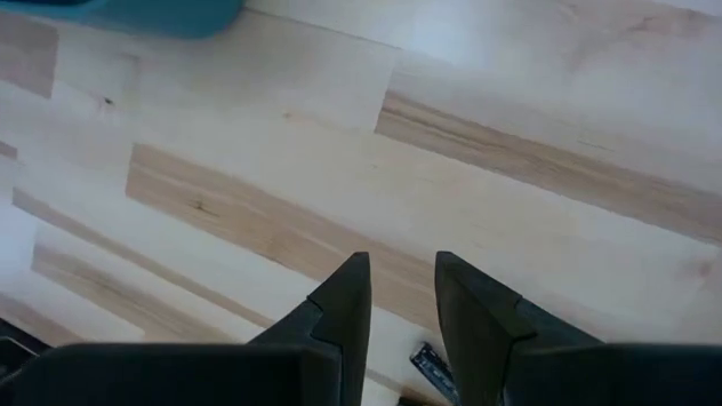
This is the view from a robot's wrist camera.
Q: How far does the point at <338, 275> lie from the point of view of this shot?
A: approx. 8.9 centimetres
Q: In the actual world, the point at <89, 305> is how far from the point at <338, 275>?
A: approx. 27.5 centimetres
Q: What's the z-distance of the point at <91, 89> from the camera?
A: approx. 24.7 centimetres
Q: Depth-wise, how much farther is the point at <89, 305> than the point at <556, 215>?
A: approx. 9.7 centimetres
Q: Compare the depth of the point at <6, 154> and the point at <391, 178>; which is closer to the camera?
A: the point at <391, 178>
Q: distance camera the point at <25, 252>
A: approx. 28.5 centimetres
Q: Estimate the distance that separates the point at <556, 215> and the point at <6, 154>.
A: approx. 37.3 centimetres
Q: Say how far the point at <91, 89> is from the point at <25, 252>.
A: approx. 14.3 centimetres
